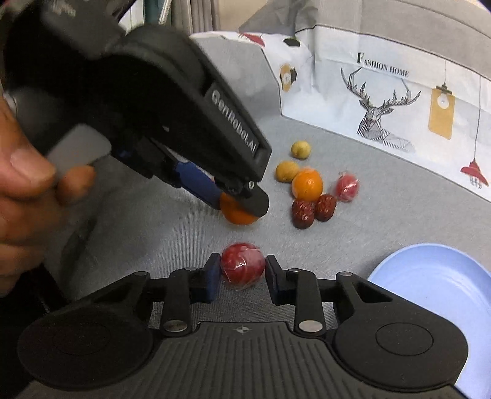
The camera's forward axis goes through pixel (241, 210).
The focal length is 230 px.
- xyz of the dark wrinkled date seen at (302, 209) relative to the camera, in millimeters, axes x right, y down, z forward.
= (57, 4, 212)
